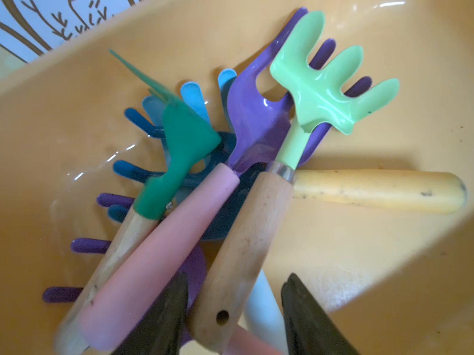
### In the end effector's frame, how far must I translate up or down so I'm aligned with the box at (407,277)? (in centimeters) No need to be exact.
3 centimeters down

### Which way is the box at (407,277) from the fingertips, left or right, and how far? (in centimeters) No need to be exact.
12 centimeters right

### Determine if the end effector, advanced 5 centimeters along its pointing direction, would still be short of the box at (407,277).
No

